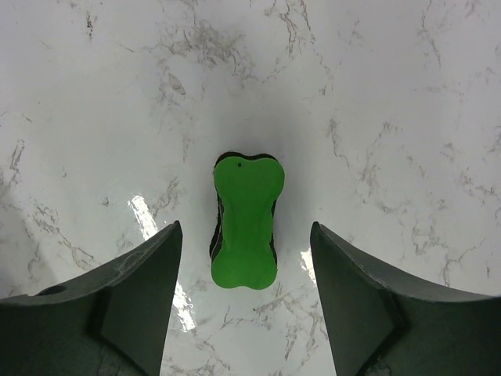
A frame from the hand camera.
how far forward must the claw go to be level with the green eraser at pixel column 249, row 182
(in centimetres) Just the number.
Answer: 2.6
